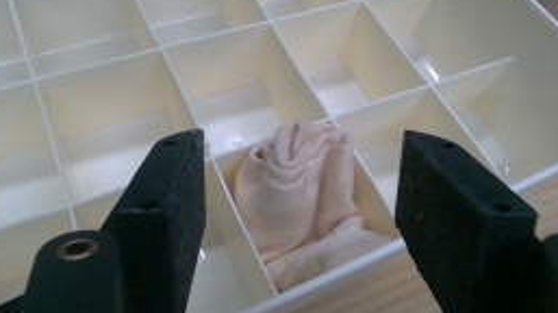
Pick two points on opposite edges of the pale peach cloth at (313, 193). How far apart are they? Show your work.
Real size ≈ 4.9 cm
Opposite edges: (246, 225), (352, 176)
Apparent size = √((352 − 246)² + (225 − 176)²) = 117 px
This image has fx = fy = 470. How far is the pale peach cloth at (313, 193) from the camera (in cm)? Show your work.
Distance = focal length × real size ÷ apparent size = 470 × 4.9 ÷ 117 = 19.7 cm
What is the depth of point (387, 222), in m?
0.190
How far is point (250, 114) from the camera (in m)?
0.265
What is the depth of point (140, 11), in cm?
23.7
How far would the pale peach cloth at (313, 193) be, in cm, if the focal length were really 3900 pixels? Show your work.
Distance = focal length × real size ÷ apparent size = 3900 × 4.9 ÷ 117 = 163.3 cm
